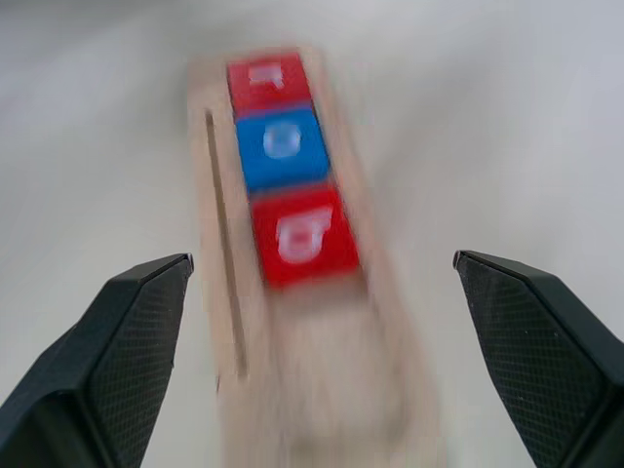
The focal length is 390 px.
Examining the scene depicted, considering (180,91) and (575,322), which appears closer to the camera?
(575,322)

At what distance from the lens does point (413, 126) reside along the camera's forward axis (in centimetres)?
16.4

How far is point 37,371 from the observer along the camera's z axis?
2.24 inches

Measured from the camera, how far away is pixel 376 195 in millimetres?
146

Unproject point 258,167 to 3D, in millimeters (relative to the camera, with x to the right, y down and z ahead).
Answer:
(-18, -26, 149)

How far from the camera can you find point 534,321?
69 mm

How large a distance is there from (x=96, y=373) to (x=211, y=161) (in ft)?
0.370

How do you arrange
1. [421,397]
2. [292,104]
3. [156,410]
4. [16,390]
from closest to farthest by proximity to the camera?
[16,390] → [156,410] → [421,397] → [292,104]

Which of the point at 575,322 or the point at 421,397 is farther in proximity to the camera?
the point at 421,397

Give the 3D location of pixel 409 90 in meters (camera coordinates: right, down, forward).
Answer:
(0.048, -0.065, 0.175)

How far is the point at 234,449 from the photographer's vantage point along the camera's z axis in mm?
114

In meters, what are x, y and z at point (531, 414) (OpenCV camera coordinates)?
(0.042, 0.034, 0.071)

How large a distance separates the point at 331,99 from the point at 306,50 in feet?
0.119

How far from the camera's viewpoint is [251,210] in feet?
0.474

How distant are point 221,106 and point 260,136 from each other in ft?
0.102

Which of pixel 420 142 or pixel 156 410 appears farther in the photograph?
pixel 420 142

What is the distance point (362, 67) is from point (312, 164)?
0.067 meters

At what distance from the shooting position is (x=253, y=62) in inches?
6.90

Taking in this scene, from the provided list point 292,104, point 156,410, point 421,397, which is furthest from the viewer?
point 292,104

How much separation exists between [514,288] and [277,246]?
0.081 m

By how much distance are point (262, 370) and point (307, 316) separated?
23 millimetres

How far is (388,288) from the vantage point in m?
0.132

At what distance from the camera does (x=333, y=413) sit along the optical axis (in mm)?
118
